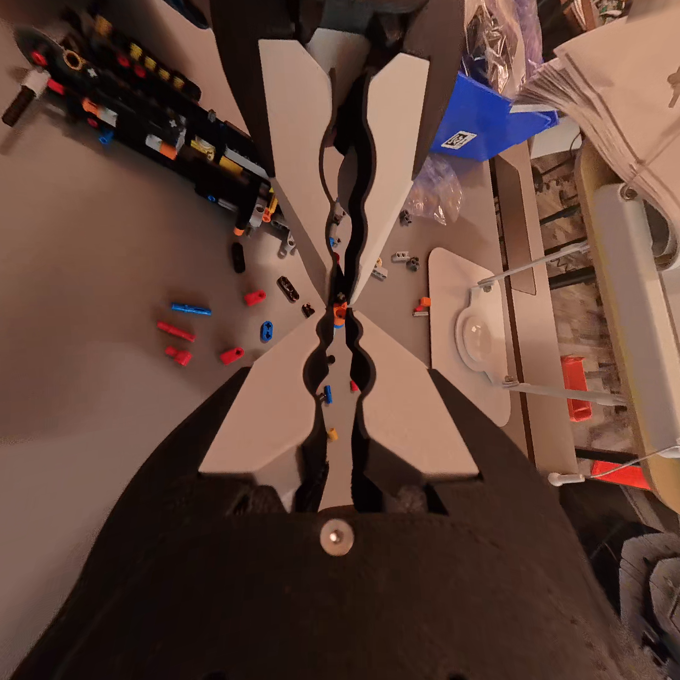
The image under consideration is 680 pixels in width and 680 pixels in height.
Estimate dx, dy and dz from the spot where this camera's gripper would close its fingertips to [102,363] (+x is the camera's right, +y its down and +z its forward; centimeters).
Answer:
(-13.9, 2.8, 1.4)

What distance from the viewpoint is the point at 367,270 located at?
0.471ft

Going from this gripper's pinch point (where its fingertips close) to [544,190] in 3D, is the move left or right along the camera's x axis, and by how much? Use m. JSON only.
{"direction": "right", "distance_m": 1.991}

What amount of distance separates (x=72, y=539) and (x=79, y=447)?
0.046m

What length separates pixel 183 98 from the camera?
184 millimetres

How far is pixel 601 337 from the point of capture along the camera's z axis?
319.1 centimetres

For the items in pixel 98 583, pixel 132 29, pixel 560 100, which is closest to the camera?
pixel 98 583

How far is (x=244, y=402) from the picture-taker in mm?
81

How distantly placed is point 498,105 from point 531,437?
443mm

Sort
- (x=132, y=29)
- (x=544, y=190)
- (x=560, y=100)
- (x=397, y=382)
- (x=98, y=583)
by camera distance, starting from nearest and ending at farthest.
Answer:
(x=98, y=583), (x=397, y=382), (x=132, y=29), (x=560, y=100), (x=544, y=190)

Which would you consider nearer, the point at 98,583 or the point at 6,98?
the point at 98,583

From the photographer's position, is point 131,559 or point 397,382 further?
point 397,382

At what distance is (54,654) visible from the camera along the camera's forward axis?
0.132 ft

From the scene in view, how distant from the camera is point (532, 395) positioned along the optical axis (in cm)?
45.9

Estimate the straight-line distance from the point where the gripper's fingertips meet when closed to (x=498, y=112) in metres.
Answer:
0.357

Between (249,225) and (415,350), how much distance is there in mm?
210

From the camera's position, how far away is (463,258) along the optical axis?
0.402m

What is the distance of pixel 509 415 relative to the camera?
40.3 centimetres

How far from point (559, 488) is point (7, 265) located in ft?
2.219

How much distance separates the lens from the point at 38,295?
15.6 centimetres

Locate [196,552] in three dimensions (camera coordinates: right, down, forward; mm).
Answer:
(-24, 35, 47)

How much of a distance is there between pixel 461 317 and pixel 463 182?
222 millimetres

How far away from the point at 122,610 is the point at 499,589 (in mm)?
56

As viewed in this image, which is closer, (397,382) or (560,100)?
(397,382)

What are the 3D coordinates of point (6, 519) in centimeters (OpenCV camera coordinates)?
(-16.1, 8.7, 13.8)

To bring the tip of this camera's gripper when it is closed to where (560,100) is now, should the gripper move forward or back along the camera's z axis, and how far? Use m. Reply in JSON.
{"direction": "forward", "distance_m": 0.097}

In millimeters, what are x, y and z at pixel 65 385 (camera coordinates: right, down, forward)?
(-151, 25, 157)
